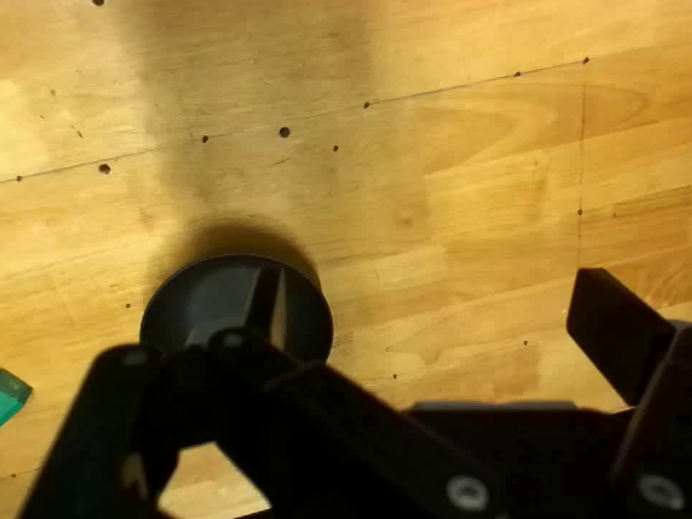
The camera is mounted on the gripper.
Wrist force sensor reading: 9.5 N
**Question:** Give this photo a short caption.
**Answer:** Robot gripper over a wooden surface

**Question:** Between the bowl near [218, 295] and pixel [404, 397], which is further from where the shot was taken?
**Answer:** Pixel [404, 397].

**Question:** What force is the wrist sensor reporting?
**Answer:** 9.5 N

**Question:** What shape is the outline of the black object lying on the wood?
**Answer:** Its outline is round.

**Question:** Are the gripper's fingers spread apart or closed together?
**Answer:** Spread apart

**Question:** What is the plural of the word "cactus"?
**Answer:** Cacti or cactuses

